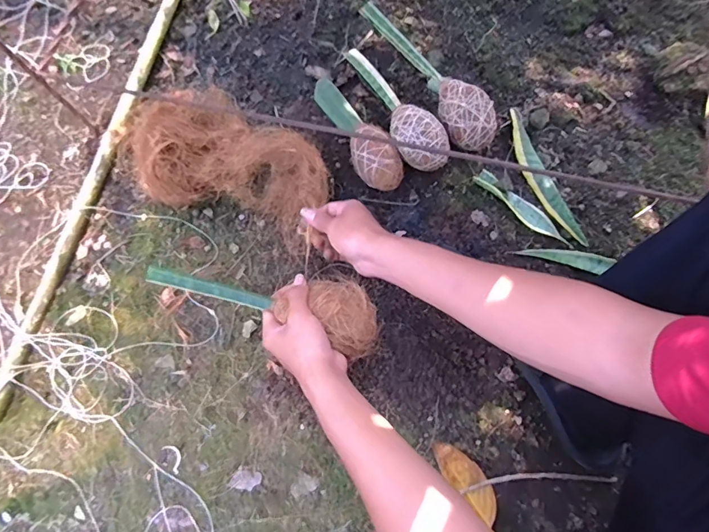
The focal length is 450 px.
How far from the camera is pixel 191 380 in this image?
2.123 feet

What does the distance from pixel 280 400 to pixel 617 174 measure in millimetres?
615

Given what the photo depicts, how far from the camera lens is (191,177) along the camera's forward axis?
2.150ft

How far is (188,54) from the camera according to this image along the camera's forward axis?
821mm

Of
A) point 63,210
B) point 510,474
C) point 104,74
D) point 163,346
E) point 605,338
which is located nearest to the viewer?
point 605,338

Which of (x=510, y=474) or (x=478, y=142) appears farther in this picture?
(x=478, y=142)

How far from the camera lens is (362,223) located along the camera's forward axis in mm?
473

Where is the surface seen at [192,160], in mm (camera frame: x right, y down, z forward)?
(-221, -146, 641)

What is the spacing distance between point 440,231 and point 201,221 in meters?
0.370

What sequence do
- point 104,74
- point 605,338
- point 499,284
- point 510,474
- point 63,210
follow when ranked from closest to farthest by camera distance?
point 605,338
point 499,284
point 510,474
point 63,210
point 104,74

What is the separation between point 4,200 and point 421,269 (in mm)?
713

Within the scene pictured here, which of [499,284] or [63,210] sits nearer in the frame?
[499,284]

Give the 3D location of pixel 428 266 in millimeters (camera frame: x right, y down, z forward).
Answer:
(71, 0, 425)

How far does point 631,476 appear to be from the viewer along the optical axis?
0.573 meters

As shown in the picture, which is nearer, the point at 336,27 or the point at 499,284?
the point at 499,284

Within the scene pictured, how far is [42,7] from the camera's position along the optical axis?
887 mm

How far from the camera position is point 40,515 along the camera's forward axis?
61.5 cm

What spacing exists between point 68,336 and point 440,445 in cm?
54.0

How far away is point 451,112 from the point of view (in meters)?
0.674

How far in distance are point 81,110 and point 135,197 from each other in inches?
8.32

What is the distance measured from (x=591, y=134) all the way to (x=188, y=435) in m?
0.759

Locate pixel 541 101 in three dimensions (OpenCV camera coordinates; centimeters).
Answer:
(31.4, -27.5, 73.6)

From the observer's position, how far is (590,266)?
649 millimetres
